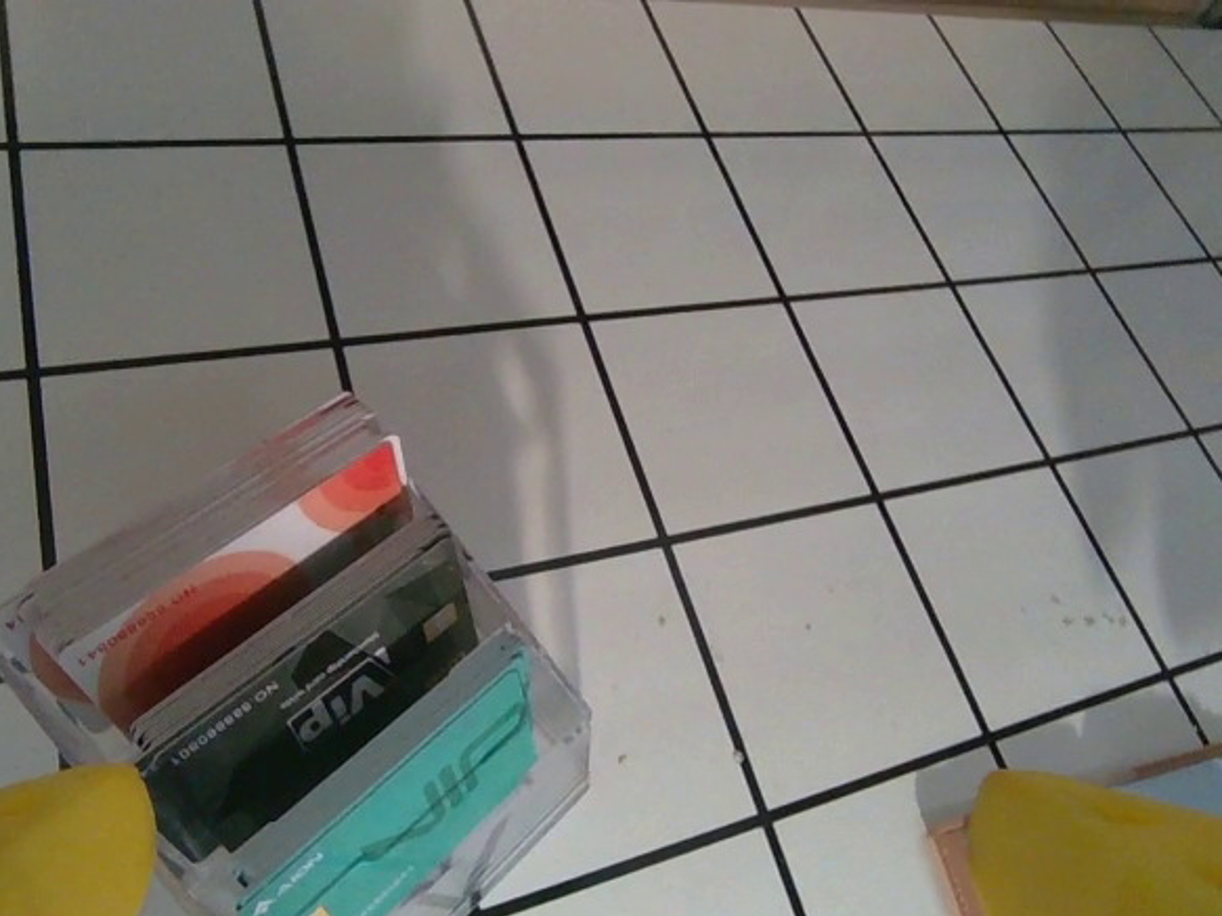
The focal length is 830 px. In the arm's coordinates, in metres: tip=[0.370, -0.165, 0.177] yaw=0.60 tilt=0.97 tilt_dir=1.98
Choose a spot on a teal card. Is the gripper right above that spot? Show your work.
Teal card: at (390, 839)
Where the gripper would land: (406, 881)
Offset right in the image ≈ -0.006 m
Offset up in the image ≈ 0.009 m
Image right, in the arm's axes = (cos(yaw), sin(yaw)) = (cos(0.60), sin(0.60)) = (0.825, 0.565)
Image up, in the arm's axes = (-sin(yaw), cos(yaw)) = (-0.565, 0.825)
Move = offset right * image right + offset up * image up = -0.006 * (0.825, 0.565) + 0.009 * (-0.565, 0.825) = (-0.010, 0.004) m
New position = tip + move = (0.370, -0.165) + (-0.010, 0.004) = (0.360, -0.161) m
Distance to move = sqrt((-0.010)^2 + 0.004^2) = 0.011 m
Lined up (within 0.02 m)? 0.011 < 0.02, so yes
